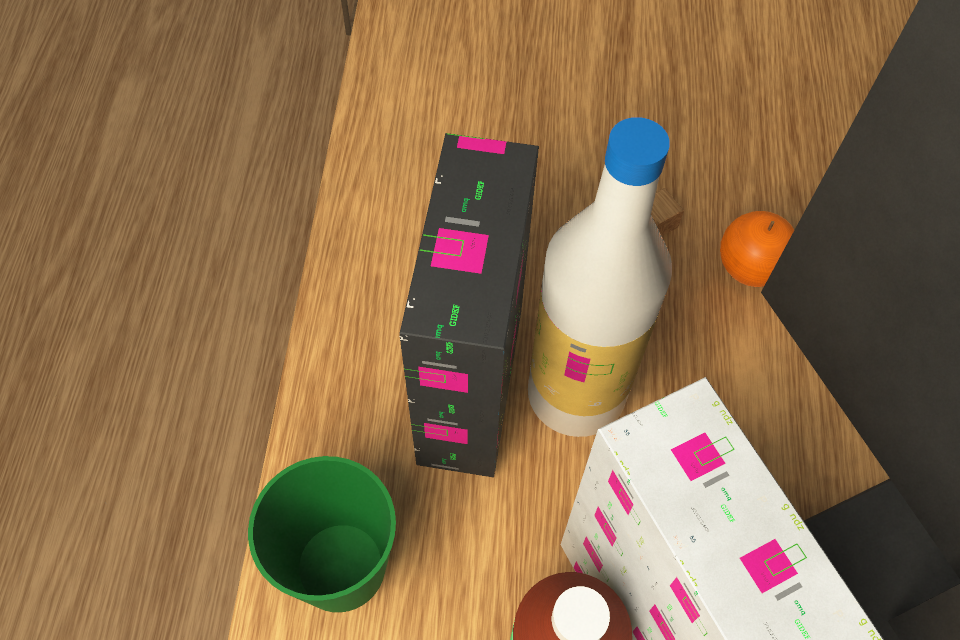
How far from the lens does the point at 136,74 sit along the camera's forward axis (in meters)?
1.873

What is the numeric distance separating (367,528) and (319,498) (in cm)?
4.8

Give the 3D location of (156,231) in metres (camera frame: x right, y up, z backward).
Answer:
(-0.572, 0.156, -1.701)

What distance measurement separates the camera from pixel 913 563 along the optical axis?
0.671 metres

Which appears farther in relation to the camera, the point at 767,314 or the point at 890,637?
the point at 767,314

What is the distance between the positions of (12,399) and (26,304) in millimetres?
175

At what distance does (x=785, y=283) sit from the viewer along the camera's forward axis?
0.663 meters

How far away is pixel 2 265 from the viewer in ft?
5.457

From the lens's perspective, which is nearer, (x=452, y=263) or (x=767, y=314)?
(x=452, y=263)

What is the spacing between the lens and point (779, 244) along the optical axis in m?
0.743

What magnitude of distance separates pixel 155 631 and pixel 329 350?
828 mm

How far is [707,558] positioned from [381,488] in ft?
0.720

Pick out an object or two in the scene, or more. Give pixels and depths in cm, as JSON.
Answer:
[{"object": "cup", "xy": [323, 532], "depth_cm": 68.2}]

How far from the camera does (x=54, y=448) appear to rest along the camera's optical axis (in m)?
1.507

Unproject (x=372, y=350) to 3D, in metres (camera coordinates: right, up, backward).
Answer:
(-0.084, -0.024, -0.755)

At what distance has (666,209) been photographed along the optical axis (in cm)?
79.1

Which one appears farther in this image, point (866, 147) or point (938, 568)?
point (938, 568)

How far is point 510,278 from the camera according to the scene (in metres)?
0.542
